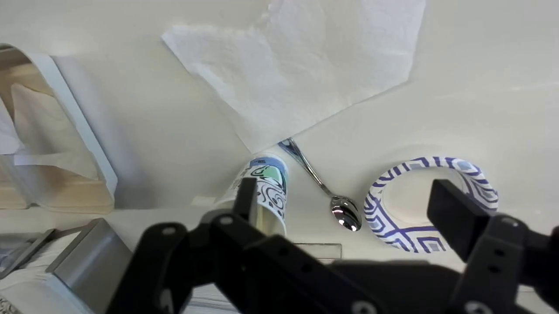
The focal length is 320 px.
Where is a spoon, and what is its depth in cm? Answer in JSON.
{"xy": [346, 213], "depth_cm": 43.4}
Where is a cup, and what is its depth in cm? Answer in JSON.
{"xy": [273, 187], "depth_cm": 36.0}
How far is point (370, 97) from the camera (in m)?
0.360
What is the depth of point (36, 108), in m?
0.439
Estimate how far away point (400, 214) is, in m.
0.440
